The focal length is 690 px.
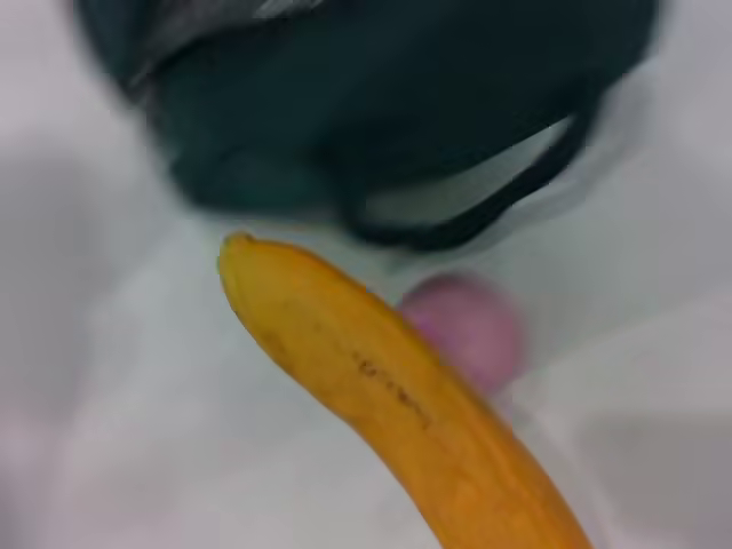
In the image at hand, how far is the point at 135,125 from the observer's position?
442 mm

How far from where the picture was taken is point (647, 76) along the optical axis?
0.427 m

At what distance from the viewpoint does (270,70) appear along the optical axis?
256 millimetres

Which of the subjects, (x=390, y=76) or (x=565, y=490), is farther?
(x=565, y=490)

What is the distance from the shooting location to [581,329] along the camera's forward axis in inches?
14.09

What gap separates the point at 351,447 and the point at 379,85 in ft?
0.594

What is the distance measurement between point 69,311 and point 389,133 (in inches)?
8.94

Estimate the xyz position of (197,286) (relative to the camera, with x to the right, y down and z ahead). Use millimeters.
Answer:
(-99, 5, 389)

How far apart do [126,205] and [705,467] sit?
0.342 meters

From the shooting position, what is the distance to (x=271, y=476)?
343mm

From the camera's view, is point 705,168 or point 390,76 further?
point 705,168

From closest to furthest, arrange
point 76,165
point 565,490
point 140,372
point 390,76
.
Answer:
point 390,76 → point 565,490 → point 140,372 → point 76,165

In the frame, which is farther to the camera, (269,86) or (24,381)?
(24,381)

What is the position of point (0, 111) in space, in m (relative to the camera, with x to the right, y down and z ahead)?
(-0.244, -0.108, 0.457)

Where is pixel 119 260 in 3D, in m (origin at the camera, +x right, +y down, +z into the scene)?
(-0.147, -0.010, 0.402)

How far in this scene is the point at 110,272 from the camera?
0.400m

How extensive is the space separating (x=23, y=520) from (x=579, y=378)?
0.939 feet

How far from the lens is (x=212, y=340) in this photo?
376mm

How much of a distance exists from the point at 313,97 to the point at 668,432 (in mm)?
228

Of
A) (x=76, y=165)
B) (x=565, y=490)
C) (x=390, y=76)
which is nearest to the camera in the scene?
(x=390, y=76)

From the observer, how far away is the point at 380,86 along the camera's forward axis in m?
0.252

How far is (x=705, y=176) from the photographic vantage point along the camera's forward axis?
39.4 cm

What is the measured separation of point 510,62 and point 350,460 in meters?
0.201
